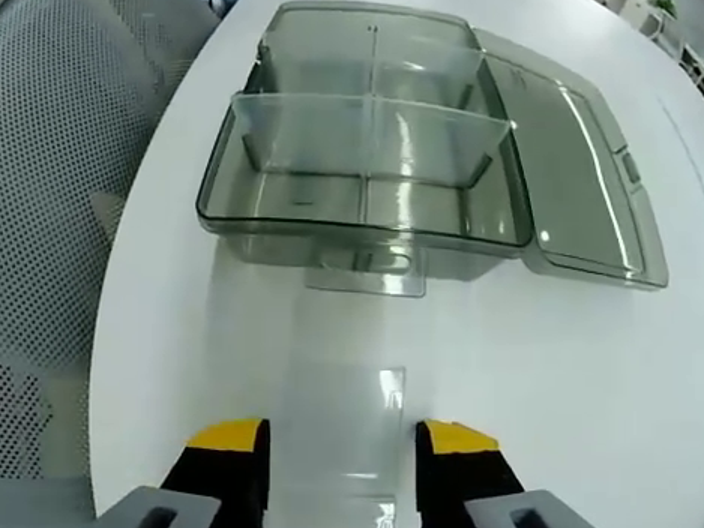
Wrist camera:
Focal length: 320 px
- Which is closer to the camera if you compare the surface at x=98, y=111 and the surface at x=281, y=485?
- the surface at x=281, y=485
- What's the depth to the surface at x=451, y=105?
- 17.0 centimeters
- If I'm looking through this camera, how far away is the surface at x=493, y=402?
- 12.0 centimeters
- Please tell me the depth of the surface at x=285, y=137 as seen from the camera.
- 12.9 centimeters
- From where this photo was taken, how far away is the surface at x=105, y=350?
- 11.9 centimeters
